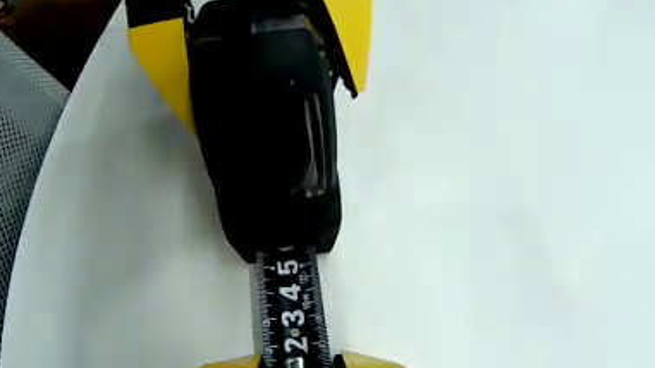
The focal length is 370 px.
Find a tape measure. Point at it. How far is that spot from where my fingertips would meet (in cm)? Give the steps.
Where the fingertips would meet: pixel (303, 354), depth ≈ 12.5 cm
Tape measure: pixel (298, 360), depth ≈ 11.5 cm
Ahead = object depth − fingertip depth = 11.5 − 12.5 = -1.0 cm
Right of the fingertips ≈ -0.2 cm
Down from the fingertips ≈ -0.3 cm
Total distance = √(ahead² + right² + down²) = √((-1.0)² + (-0.2)² + (-0.3)²) = 1.1 cm
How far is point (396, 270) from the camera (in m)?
0.143
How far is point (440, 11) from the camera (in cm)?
25.0
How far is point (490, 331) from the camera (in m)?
0.123
